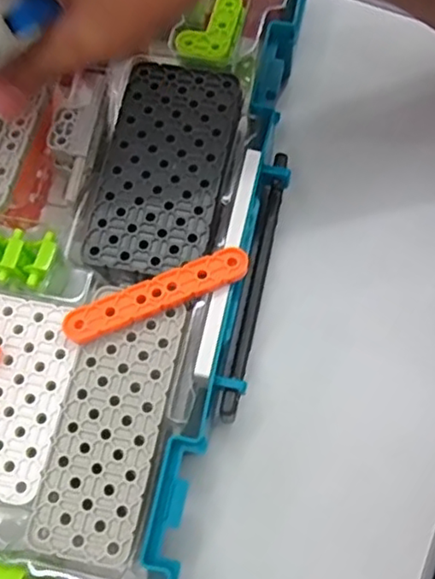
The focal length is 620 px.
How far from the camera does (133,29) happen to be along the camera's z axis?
216 mm

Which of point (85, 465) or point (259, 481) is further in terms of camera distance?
point (259, 481)

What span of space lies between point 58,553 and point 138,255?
11.6cm

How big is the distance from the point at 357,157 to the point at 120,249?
13.4 centimetres

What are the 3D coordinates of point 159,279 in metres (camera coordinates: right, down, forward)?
(-0.023, -0.004, 0.242)

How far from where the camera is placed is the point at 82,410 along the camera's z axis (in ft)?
0.76

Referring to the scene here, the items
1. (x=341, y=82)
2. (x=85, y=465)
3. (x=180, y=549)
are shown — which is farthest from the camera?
(x=341, y=82)

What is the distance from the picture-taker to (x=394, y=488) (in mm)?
259

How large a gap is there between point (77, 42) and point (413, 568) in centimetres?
24.0

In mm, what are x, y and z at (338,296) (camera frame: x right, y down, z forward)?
(56, 3, 284)

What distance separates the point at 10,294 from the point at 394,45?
0.763ft

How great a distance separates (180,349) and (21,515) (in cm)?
8.2

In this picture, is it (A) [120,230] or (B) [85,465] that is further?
(A) [120,230]

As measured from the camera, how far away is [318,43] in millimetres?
337

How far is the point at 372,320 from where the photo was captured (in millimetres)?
280

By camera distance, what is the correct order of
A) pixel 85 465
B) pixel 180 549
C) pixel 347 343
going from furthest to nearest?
1. pixel 347 343
2. pixel 180 549
3. pixel 85 465

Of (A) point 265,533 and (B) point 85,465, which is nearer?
(B) point 85,465

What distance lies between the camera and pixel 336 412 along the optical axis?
0.887ft

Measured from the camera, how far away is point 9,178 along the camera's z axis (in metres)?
0.26

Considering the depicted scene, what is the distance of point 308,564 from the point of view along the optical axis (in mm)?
250

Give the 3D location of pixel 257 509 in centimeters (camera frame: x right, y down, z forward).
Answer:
(1.7, 9.3, 25.6)

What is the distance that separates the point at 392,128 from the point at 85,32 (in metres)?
0.17

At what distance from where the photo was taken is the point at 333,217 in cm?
30.0
